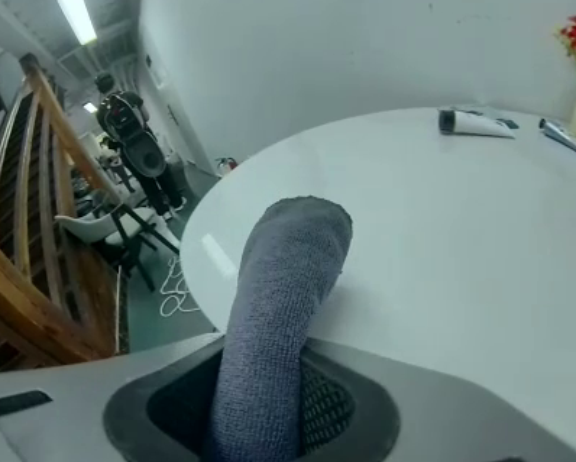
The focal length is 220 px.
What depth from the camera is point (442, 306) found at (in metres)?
0.128

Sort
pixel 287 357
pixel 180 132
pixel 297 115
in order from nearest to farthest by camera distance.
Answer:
pixel 287 357 < pixel 297 115 < pixel 180 132

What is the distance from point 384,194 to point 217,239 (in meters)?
0.203

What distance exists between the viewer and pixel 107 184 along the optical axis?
1960mm

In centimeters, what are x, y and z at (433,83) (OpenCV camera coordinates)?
(34.4, -33.3, 41.0)

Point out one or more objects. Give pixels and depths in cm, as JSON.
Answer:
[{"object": "cloth", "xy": [280, 286], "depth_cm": 9.1}]

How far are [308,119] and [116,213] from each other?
118.9cm

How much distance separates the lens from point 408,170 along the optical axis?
0.259 metres

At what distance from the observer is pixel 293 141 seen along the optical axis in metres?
0.480

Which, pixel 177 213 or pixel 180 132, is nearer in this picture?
pixel 177 213

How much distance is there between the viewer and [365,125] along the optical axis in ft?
1.403

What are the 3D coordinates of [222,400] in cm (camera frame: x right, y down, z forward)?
(-2.3, 6.5, 6.8)

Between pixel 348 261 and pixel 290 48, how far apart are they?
82.4 cm

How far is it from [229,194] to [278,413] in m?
0.331

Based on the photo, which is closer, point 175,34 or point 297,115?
point 297,115

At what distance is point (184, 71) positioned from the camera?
150.8 centimetres

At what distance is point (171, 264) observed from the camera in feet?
5.106

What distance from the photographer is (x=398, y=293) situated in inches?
5.75
